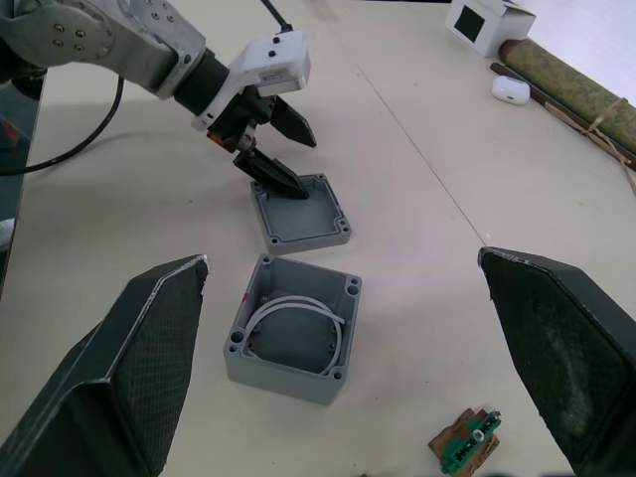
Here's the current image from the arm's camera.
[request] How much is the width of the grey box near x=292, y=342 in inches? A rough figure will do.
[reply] around 3 in
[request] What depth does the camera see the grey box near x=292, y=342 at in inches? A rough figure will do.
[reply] around 10 in
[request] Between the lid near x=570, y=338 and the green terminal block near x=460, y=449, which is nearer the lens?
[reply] the lid
